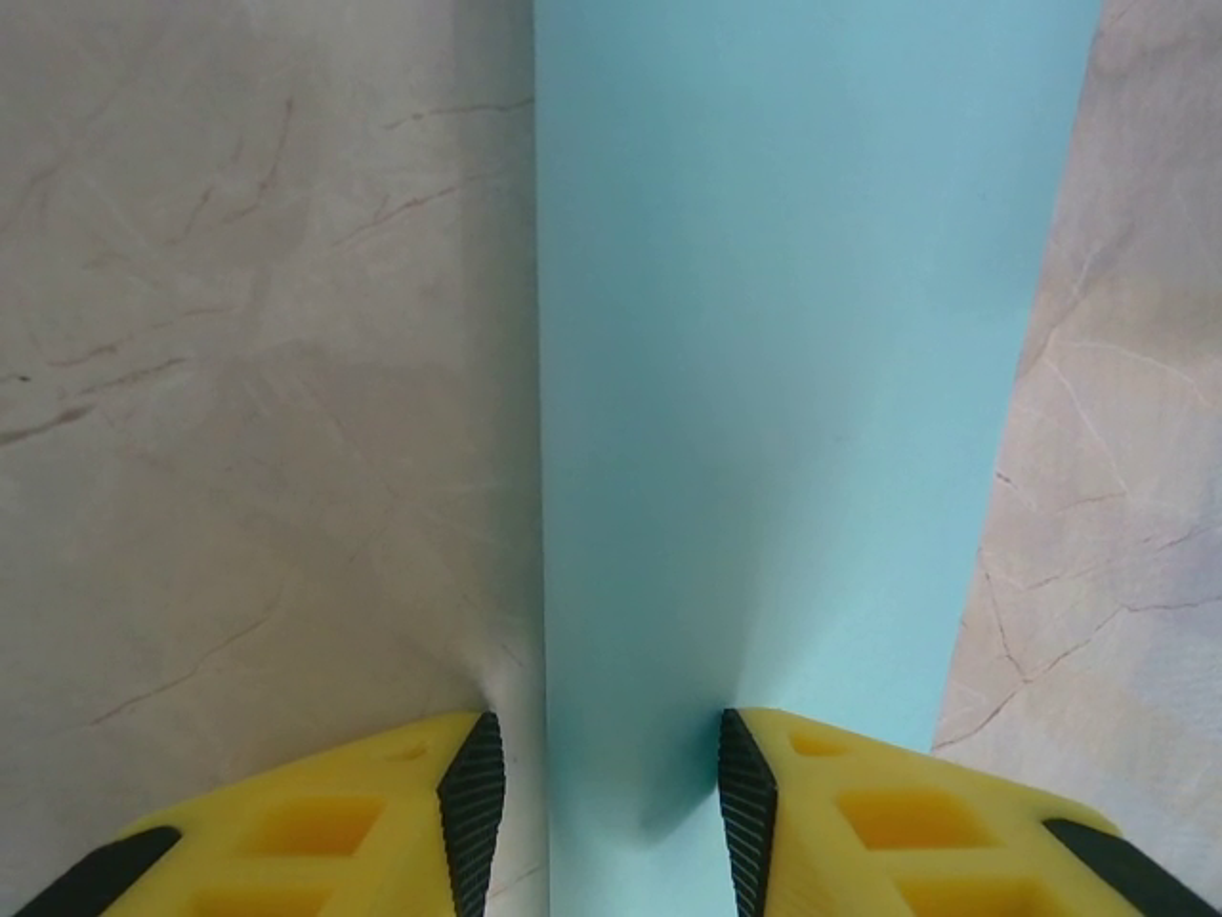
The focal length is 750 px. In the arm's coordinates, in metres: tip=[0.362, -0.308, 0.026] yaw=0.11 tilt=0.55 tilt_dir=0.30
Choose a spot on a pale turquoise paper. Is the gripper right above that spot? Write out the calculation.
Pale turquoise paper: at (795, 191)
Where the gripper would land: (584, 719)
Gap right in the picture ≈ 0.027 m
Gap up in the picture ≈ 0.064 m
Picture right, in the arm's axes = (cos(yaw), sin(yaw)) = (cos(0.11), sin(0.11)) = (0.994, 0.110)
Picture up, in the arm's axes = (-sin(yaw), cos(yaw)) = (-0.110, 0.994)
Move = gap right × picture right + gap up × picture up = 0.027 × (0.994, 0.110) + 0.064 × (-0.110, 0.994) = (0.020, 0.067) m
Goal = tip + move = (0.362, -0.308) + (0.020, 0.067) = (0.382, -0.241) m
Distance to move = √(0.020² + 0.067²) = 0.070 m
Lined up (within 0.02 m)? 0.070 ≥ 0.02, so no
